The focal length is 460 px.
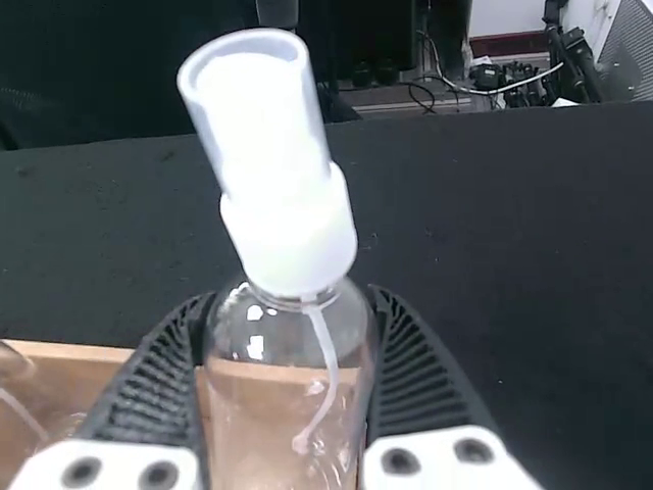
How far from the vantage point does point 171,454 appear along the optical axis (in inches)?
3.10

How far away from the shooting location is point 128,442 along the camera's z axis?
8.2 centimetres

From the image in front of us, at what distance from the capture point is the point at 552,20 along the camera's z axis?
133.1 cm

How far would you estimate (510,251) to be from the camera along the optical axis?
0.244m

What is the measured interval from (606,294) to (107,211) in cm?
31.0

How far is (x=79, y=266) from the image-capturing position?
0.989 ft

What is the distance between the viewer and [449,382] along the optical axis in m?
0.096

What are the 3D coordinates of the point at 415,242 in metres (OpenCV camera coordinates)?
(0.054, 0.002, 0.260)

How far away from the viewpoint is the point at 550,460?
179 mm

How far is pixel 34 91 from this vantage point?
2.109ft

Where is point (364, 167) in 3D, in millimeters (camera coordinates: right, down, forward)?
(30, -48, 308)

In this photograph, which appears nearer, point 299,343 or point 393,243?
point 299,343

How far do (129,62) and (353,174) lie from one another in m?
0.442

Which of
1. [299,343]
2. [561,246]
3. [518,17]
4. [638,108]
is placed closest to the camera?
[299,343]

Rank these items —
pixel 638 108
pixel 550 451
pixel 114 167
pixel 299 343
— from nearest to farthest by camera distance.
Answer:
pixel 299 343 → pixel 550 451 → pixel 638 108 → pixel 114 167

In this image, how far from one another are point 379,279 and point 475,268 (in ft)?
0.165

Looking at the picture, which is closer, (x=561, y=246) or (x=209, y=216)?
(x=561, y=246)

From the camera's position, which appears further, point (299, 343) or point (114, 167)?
point (114, 167)

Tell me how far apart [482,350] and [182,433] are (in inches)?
6.39

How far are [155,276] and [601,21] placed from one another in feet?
4.278

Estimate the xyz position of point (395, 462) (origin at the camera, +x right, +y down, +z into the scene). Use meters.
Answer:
(0.013, 0.038, 0.080)

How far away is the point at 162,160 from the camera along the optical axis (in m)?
0.356

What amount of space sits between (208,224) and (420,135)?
0.511ft
